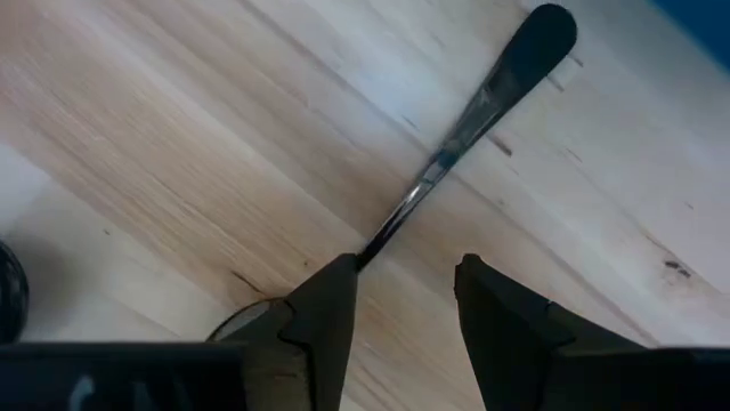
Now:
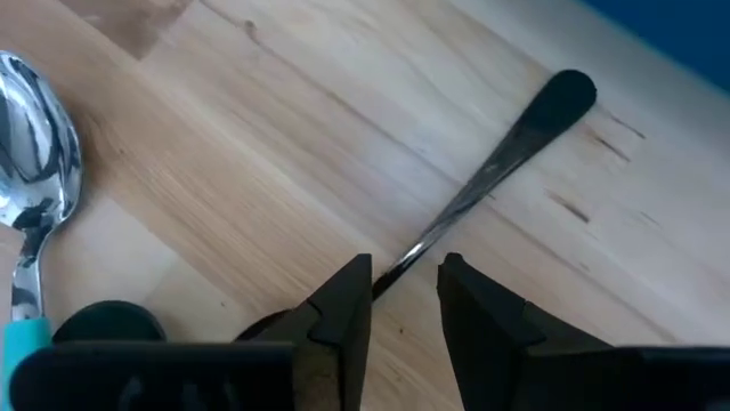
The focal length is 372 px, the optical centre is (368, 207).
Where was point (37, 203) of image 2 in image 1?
out of view
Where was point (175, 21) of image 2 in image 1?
out of view
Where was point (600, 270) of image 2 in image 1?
[517, 206]
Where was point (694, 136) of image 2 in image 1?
[633, 67]
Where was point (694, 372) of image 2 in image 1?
on the gripper
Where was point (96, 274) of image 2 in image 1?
out of view
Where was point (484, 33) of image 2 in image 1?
out of view
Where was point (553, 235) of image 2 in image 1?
[473, 169]
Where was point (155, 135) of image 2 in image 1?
[4, 26]
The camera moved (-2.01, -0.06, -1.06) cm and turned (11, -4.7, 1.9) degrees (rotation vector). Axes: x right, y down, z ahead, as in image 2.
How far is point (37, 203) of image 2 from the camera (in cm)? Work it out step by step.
Match in image 1: out of view, so can't triangulate
Depth by eye: about 11.9 cm
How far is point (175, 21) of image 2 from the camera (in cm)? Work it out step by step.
Match in image 1: out of view, so can't triangulate
Depth by eye: about 13.9 cm
